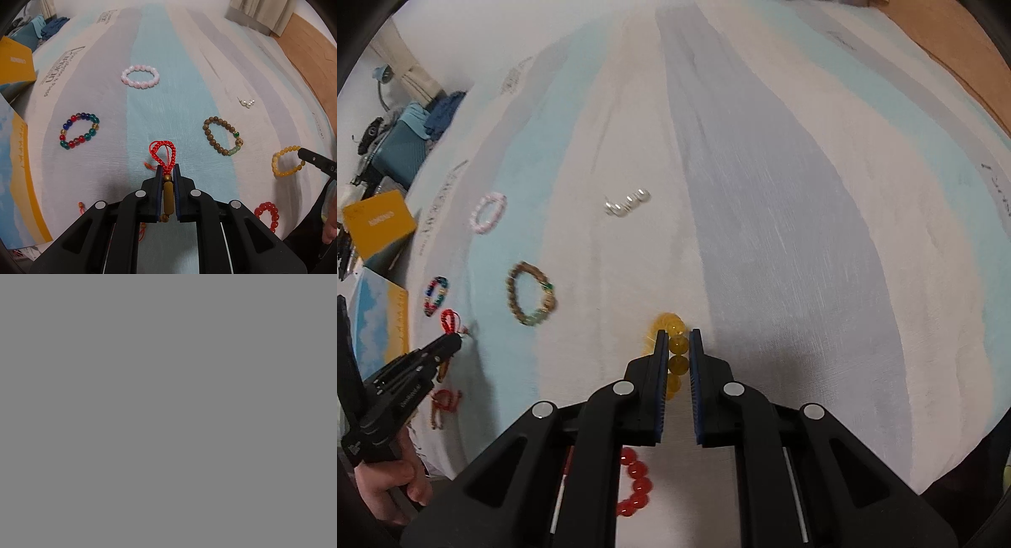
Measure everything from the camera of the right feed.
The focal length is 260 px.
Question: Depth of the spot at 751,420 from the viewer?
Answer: Close to 6.2 cm.

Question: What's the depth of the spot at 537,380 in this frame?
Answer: I'd say 17.8 cm.

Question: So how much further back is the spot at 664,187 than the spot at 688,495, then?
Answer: Approximately 9.4 cm.

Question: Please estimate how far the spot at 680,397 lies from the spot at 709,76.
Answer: Straight line: 41.3 cm.

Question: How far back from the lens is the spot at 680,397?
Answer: 15.8 cm, roughly.

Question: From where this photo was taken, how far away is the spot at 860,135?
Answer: The spot at 860,135 sits about 21.2 cm away.

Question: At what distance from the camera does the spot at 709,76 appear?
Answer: 30.9 cm, roughly.

